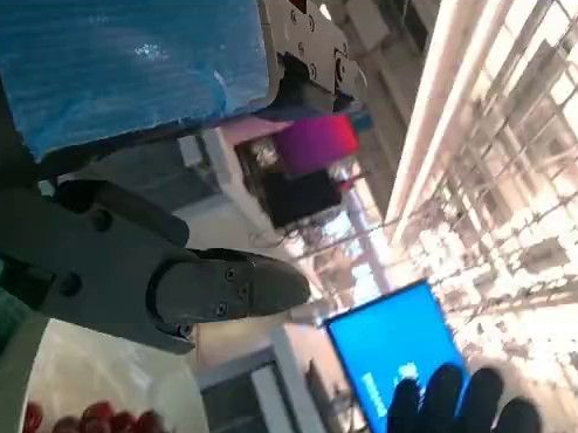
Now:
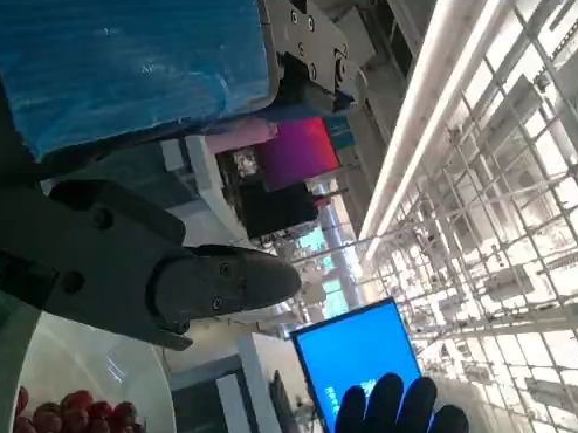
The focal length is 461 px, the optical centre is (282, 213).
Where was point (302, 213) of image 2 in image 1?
[326, 199]
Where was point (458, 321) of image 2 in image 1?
[493, 298]
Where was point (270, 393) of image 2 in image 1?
[307, 383]
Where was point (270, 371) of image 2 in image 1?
[305, 361]
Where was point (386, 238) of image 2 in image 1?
[413, 218]
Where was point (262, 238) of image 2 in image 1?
[287, 227]
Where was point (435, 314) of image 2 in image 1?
[469, 292]
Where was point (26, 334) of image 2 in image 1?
[35, 343]
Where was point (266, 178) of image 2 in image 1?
[286, 167]
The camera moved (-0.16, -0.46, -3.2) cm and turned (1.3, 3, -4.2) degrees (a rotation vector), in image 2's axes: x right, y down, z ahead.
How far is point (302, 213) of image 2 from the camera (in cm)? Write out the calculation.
In image 1: (326, 199)
Lens distortion: small
Without the rotation = (326, 199) rotated by (-1.3, -3, 4.2) degrees = (302, 212)
Parallax in y = 212 - 213 = -1 px, too small to triangulate
Depth by eye ≈ 191.5 cm
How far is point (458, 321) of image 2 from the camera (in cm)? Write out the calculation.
In image 1: (493, 298)
Lens distortion: small
Without the rotation = (493, 298) rotated by (-1.3, -3, 4.2) degrees = (458, 321)
Parallax in x = 458 - 458 = 0 px, too small to triangulate
Depth by eye ≈ 548.4 cm
